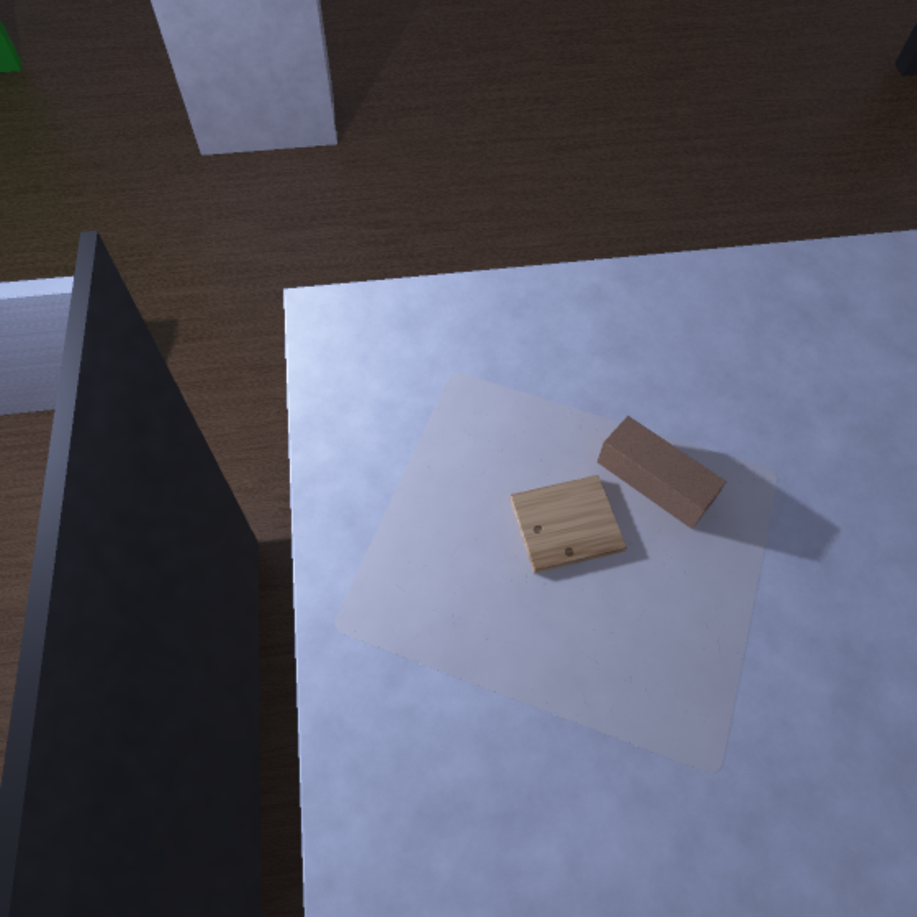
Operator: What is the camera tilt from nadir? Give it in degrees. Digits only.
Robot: 30
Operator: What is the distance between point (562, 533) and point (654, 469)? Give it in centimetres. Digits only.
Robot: 12
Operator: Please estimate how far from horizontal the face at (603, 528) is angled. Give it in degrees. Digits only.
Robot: 0
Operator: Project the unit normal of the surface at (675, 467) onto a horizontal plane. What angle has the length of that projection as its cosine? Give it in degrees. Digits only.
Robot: 90
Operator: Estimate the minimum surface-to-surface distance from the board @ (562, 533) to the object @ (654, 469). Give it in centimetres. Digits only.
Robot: 2
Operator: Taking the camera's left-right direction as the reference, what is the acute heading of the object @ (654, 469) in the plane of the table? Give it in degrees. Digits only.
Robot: 41
